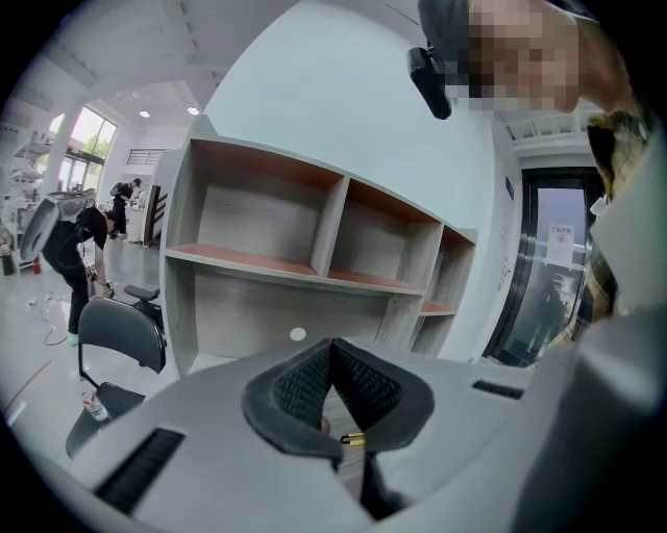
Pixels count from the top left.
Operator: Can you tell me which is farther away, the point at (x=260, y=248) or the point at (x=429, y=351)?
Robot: the point at (x=429, y=351)
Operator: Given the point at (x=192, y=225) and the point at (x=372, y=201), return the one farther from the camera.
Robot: the point at (x=372, y=201)
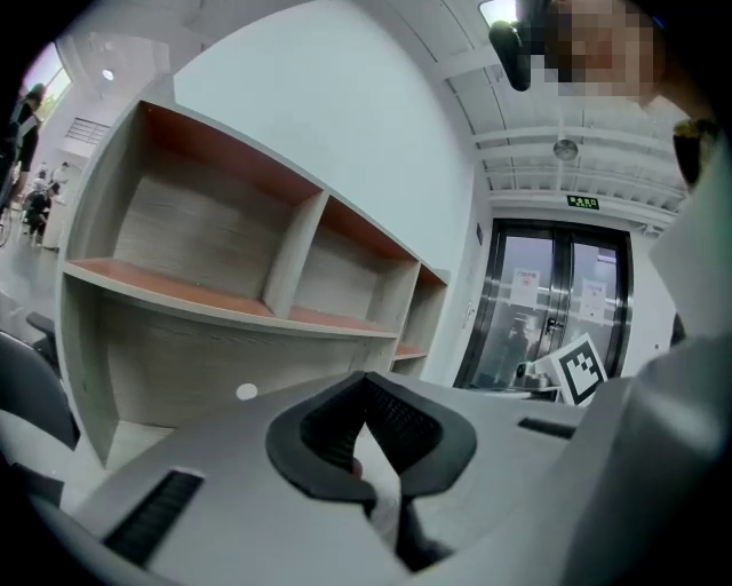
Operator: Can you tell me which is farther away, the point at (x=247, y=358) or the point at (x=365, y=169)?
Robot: the point at (x=365, y=169)
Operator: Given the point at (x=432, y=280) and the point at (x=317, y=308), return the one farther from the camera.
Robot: the point at (x=432, y=280)
